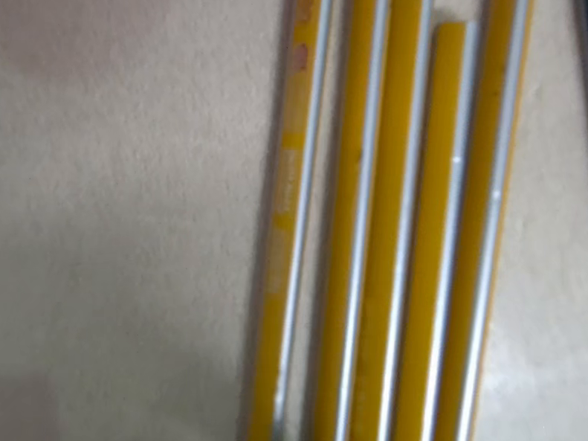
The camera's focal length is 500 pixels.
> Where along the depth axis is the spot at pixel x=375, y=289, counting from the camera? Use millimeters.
~97 millimeters
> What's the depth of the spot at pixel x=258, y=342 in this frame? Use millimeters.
~95 millimeters
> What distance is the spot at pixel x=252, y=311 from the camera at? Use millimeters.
~94 millimeters
